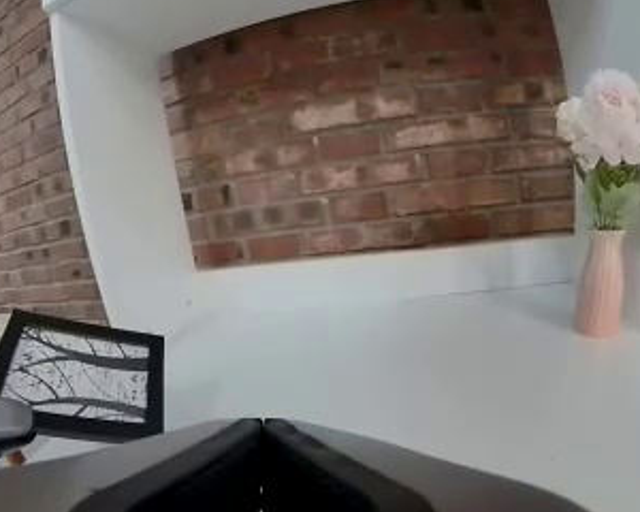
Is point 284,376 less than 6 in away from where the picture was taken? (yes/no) No
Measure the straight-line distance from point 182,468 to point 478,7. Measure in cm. 73.9 cm
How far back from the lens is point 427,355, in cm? 38.2 cm
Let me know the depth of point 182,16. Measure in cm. 39.2 cm
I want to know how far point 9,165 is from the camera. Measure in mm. 651 mm
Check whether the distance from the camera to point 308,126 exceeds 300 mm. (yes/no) Yes
